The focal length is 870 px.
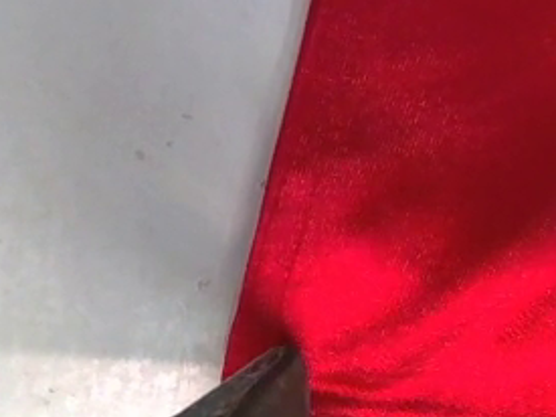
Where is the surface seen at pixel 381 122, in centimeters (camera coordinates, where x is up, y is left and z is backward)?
(1.3, -1.6, -13.4)

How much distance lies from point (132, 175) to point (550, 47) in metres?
0.066

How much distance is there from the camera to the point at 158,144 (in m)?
0.135

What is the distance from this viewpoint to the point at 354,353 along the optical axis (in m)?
0.155

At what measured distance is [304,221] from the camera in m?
0.142

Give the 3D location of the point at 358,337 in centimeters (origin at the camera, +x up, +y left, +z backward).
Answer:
(-2.3, -1.5, -15.3)

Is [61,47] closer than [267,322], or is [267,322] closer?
[61,47]

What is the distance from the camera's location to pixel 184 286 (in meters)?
0.146

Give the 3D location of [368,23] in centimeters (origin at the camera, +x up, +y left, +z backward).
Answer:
(2.6, -1.3, -12.7)

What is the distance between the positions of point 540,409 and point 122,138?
9.4 cm

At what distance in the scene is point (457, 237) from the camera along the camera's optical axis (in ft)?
0.475

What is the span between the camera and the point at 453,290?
0.150 metres

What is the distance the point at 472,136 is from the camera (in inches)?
5.35

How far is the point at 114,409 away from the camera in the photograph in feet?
0.515

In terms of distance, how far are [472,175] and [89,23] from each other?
0.060 m

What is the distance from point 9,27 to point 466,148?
66mm

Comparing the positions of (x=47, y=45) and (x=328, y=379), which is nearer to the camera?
(x=47, y=45)

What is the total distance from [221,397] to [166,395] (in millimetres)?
36

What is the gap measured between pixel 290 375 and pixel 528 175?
0.052 metres

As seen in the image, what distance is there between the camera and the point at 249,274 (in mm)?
146
